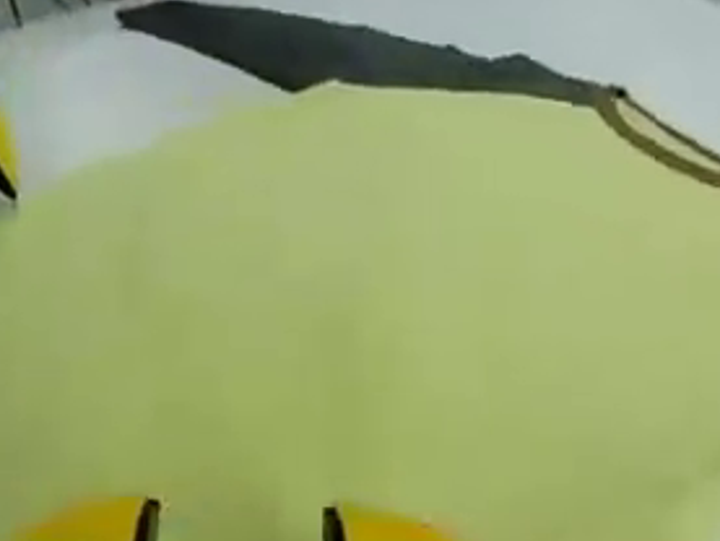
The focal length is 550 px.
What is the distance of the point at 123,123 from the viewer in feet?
1.035

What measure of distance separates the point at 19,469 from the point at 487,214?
0.704 ft

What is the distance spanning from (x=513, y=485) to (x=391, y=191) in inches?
5.86

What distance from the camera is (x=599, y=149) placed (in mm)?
295

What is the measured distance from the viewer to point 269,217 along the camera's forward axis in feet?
0.808

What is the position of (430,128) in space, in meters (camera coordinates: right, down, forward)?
(0.041, -0.078, 0.301)

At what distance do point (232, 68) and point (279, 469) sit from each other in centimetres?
30.9

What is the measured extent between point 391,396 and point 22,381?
0.132 meters

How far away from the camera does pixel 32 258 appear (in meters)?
0.218

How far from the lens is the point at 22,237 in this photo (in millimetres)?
230

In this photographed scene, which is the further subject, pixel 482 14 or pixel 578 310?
pixel 482 14

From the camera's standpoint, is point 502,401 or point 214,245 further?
point 214,245

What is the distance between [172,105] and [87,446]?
0.813ft

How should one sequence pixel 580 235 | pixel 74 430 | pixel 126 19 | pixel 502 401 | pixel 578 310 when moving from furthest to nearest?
1. pixel 126 19
2. pixel 580 235
3. pixel 578 310
4. pixel 502 401
5. pixel 74 430

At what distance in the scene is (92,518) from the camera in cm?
8.3

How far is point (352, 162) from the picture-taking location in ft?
0.909

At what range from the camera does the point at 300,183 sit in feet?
0.872

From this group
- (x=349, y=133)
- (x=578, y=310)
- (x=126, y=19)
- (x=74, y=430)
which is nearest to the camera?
(x=74, y=430)

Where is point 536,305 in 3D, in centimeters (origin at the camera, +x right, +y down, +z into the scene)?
(7.1, 1.4, 21.1)

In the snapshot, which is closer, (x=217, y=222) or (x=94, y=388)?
(x=94, y=388)

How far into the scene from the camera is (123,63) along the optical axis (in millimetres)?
395

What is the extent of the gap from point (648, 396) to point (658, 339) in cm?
2.8

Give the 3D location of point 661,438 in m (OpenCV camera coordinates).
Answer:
(0.110, 0.058, 0.168)
